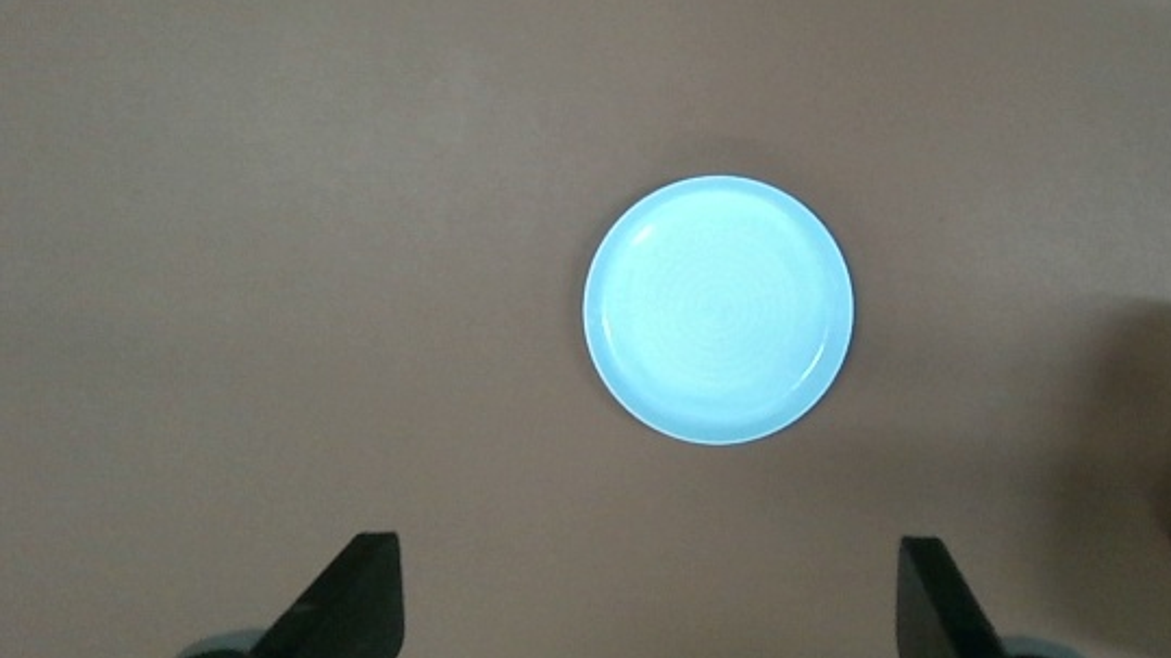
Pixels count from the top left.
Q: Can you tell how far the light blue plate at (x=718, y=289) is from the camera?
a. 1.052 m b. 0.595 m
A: b
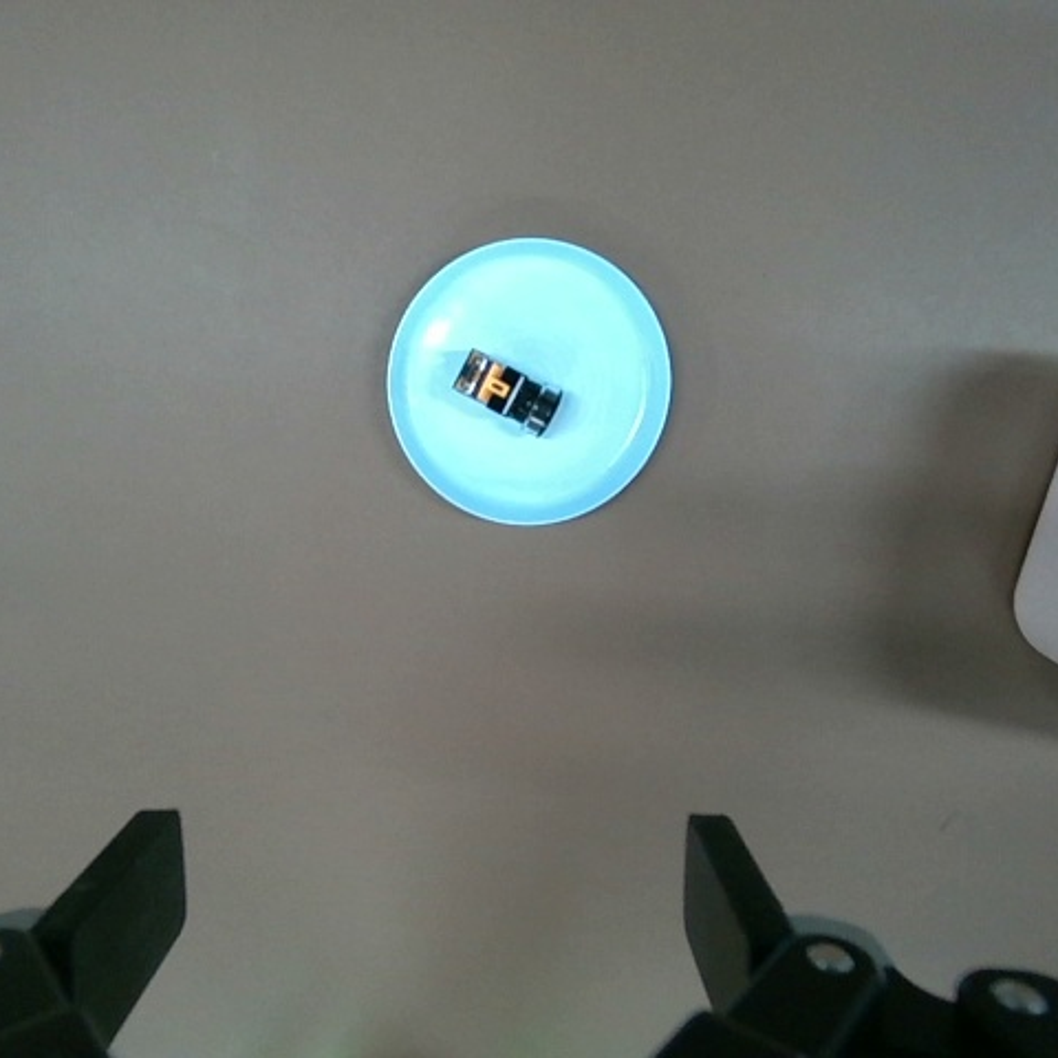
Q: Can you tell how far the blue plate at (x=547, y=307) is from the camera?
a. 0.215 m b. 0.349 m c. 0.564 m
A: c
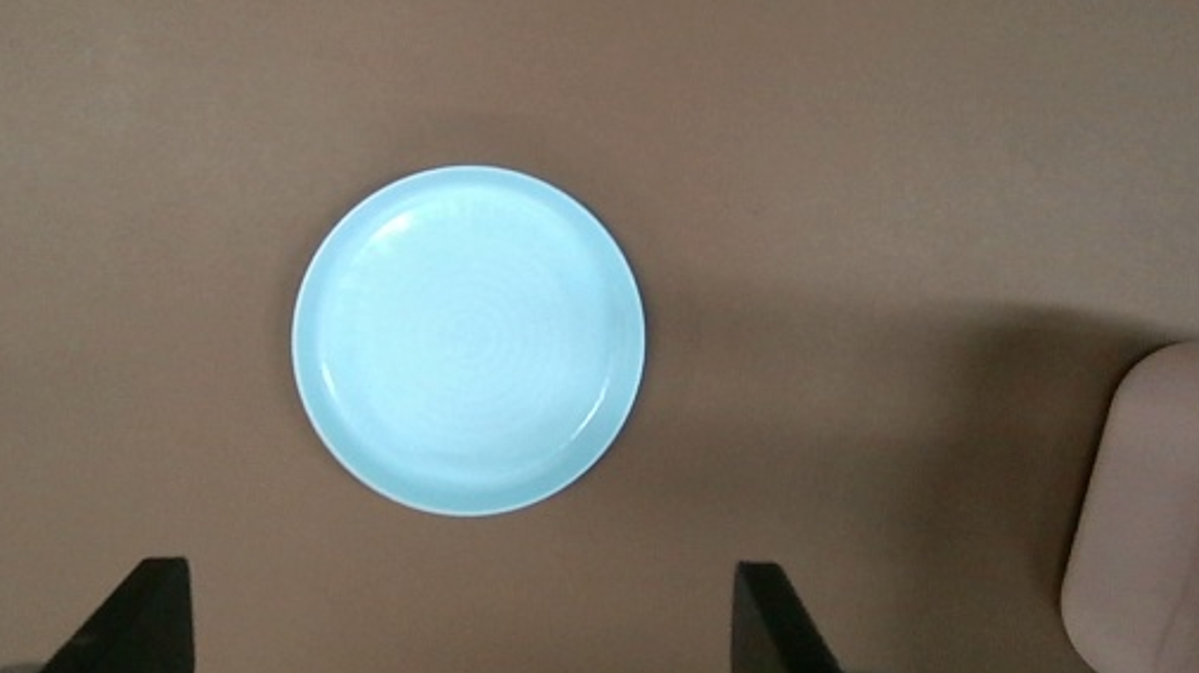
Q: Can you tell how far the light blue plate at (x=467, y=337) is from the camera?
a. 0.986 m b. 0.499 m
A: b
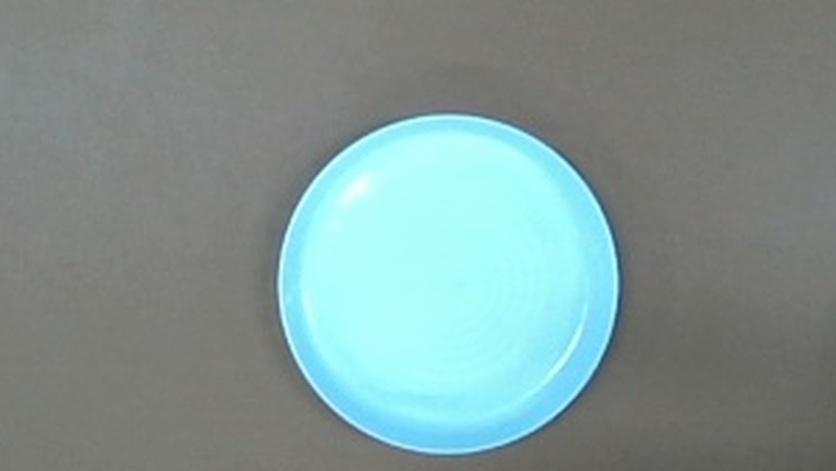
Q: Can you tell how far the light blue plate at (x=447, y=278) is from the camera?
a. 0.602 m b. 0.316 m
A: a
